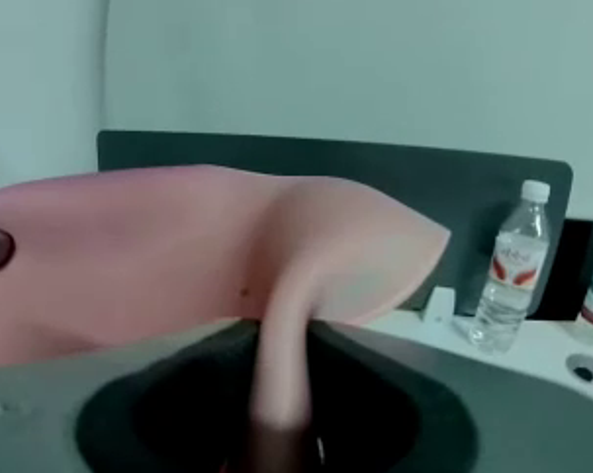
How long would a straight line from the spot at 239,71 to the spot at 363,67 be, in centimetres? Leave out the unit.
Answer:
26.3
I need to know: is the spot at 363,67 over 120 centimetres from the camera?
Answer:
No
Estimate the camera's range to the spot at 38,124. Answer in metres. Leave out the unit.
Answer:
0.541
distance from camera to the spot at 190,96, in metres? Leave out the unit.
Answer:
0.605
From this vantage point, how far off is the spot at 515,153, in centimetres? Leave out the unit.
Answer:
49.1
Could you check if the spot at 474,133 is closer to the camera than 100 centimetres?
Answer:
Yes
